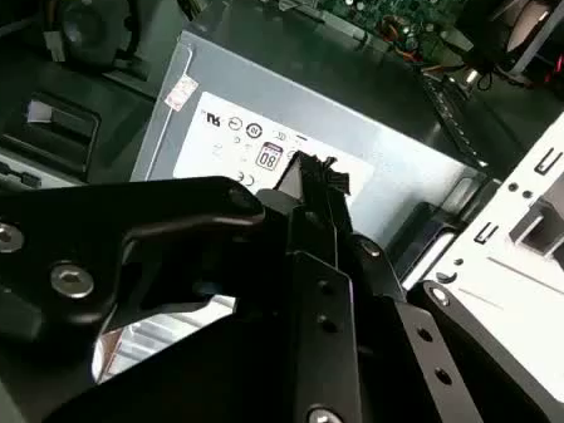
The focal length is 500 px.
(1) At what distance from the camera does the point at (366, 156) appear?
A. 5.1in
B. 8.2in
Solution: B
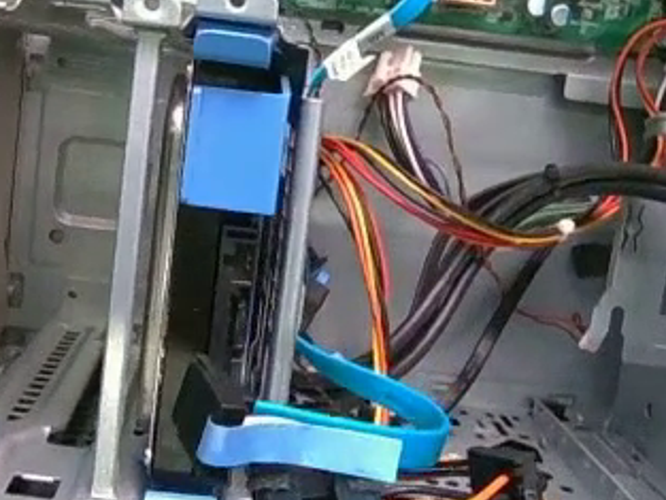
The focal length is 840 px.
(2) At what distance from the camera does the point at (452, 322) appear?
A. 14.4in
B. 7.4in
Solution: A
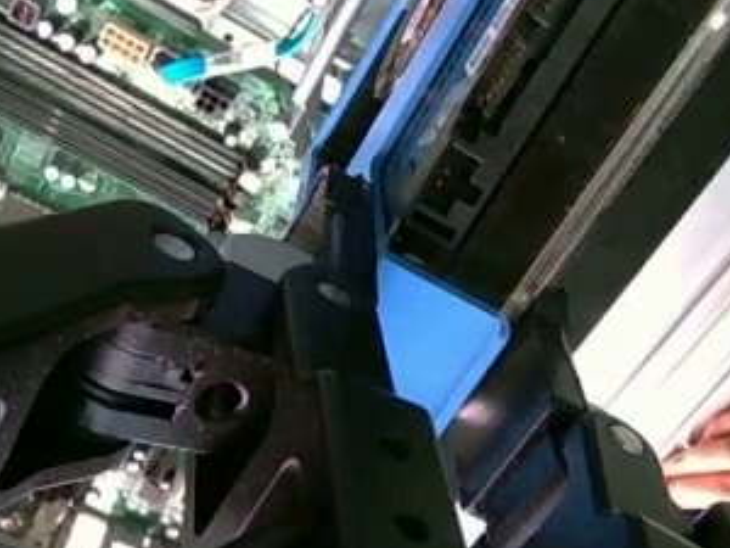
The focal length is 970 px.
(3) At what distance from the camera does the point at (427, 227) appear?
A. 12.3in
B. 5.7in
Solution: B
